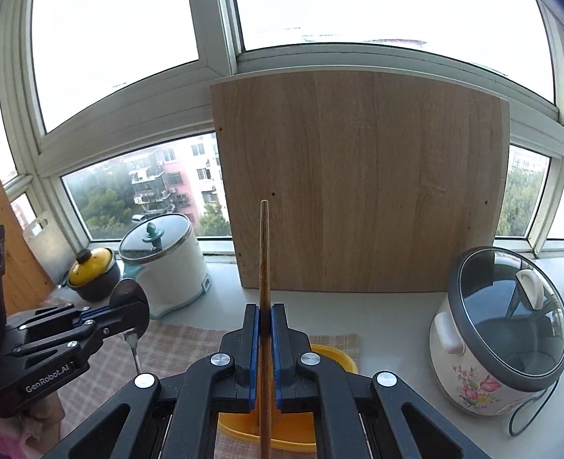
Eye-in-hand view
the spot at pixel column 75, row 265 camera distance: 48.1 centimeters
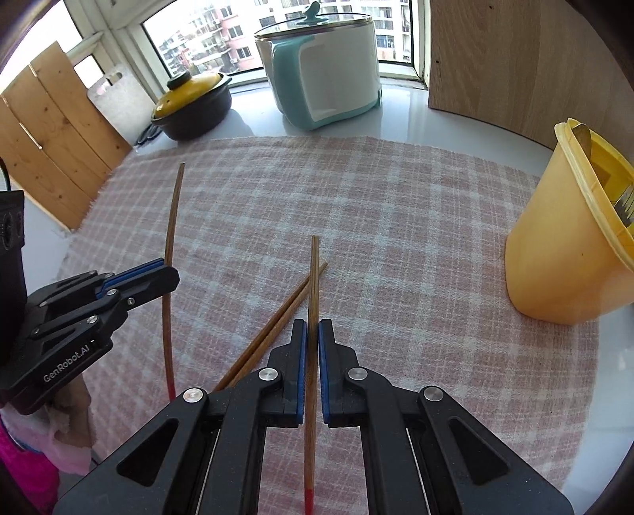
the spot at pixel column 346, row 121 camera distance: 30.4 centimeters
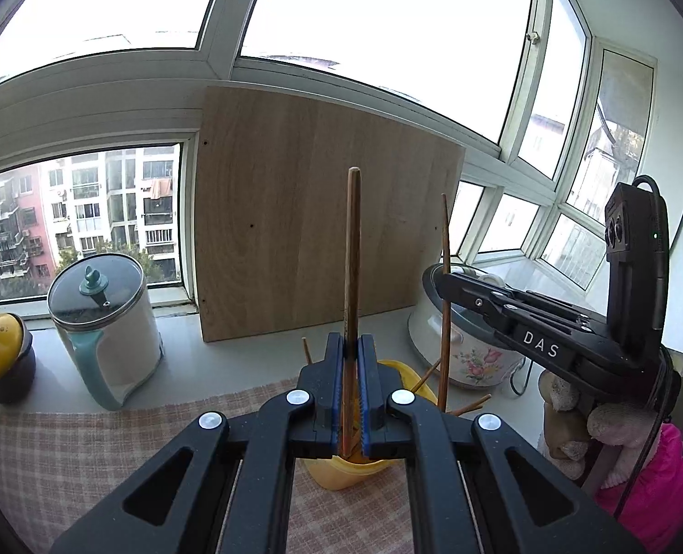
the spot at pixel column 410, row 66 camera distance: 49.6 centimeters
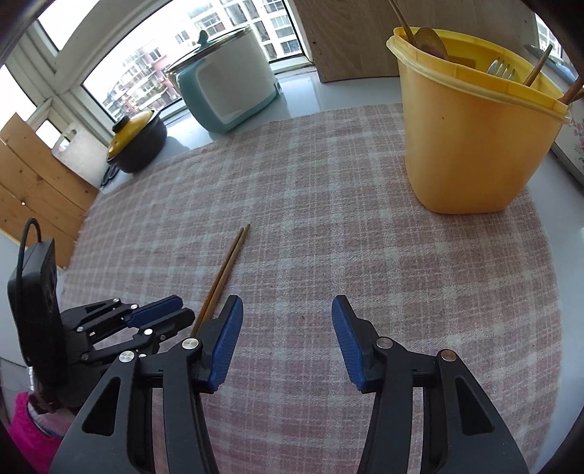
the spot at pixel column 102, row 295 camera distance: 28.0 centimeters
